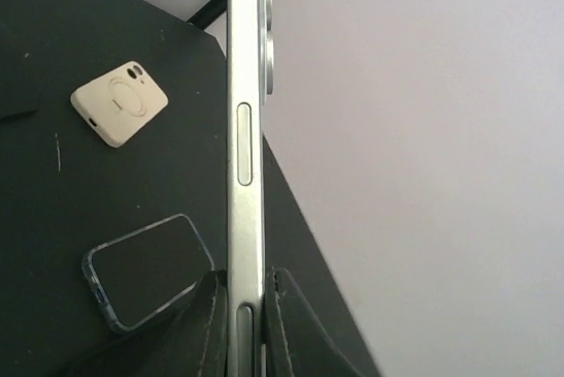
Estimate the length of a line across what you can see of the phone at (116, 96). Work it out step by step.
Actual size ≈ 7.5 cm
Edge pixels: (99, 77), (142, 126)
Size in pixels = √((142 − 99)² + (126 − 77)²) = 65 px
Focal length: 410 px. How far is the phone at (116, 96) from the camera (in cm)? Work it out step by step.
Distance from the camera = focal length × actual size / size in pixels = 410 × 7.5 / 65 = 47.3 cm
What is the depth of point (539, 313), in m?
0.559
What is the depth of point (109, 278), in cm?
33.8
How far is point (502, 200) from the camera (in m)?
0.589
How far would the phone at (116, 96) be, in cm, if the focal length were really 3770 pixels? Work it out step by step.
Distance from the camera = focal length × actual size / size in pixels = 3770 × 7.5 / 65 = 435.0 cm
